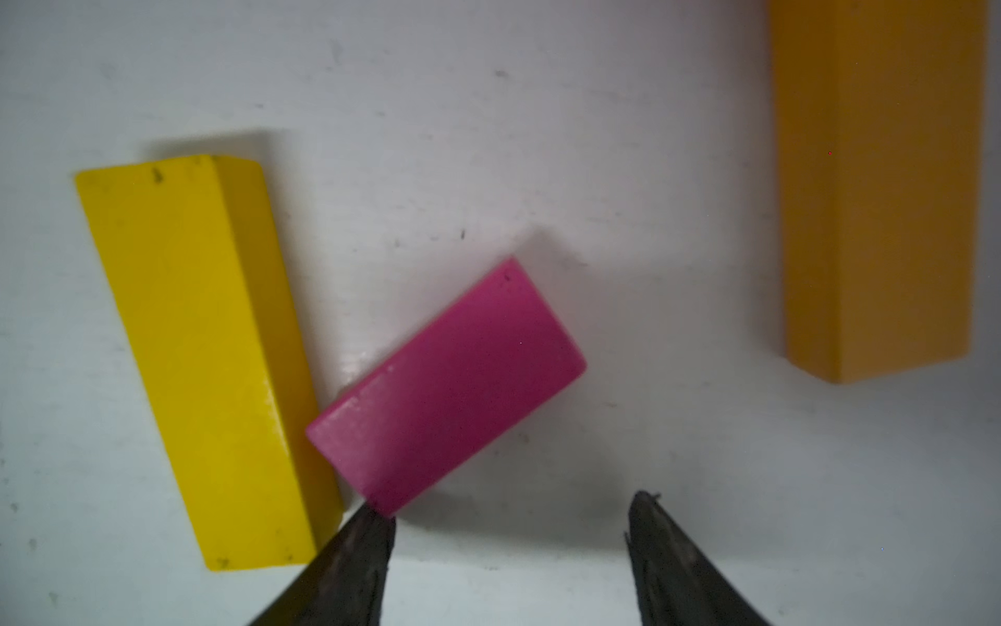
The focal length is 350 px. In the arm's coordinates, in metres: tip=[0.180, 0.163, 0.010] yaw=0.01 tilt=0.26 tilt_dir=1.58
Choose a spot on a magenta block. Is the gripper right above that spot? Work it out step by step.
Magenta block: at (495, 357)
Where the gripper would land: (517, 496)
Error right in the image ~ -0.007 m
Error up in the image ~ 0.045 m
Image right, in the arm's axes = (cos(yaw), sin(yaw)) = (cos(0.01), sin(0.01)) = (1.000, 0.010)
Image up, in the arm's axes = (-sin(yaw), cos(yaw)) = (-0.010, 1.000)
Move = error right * image right + error up * image up = -0.007 * (1.000, 0.010) + 0.045 * (-0.010, 1.000) = (-0.007, 0.045) m
Goal = tip + move = (0.180, 0.163) + (-0.007, 0.045) = (0.173, 0.208) m
Length of the move = sqrt((-0.007)**2 + 0.045**2) = 0.046 m
Lined up (within 0.02 m)? 0.046 >= 0.02, so no
